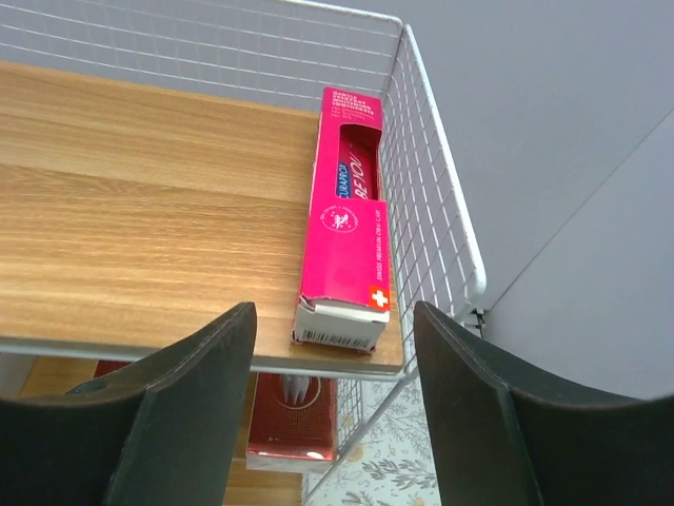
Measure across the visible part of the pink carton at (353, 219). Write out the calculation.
True size ≈ 3.5 cm
Edge pixels: (308, 214), (387, 224)
Size in the image = sqrt((387 - 308)^2 + (224 - 214)^2) = 80 px
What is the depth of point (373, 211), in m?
0.186
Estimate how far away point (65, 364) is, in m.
0.314
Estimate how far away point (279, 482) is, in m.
0.499
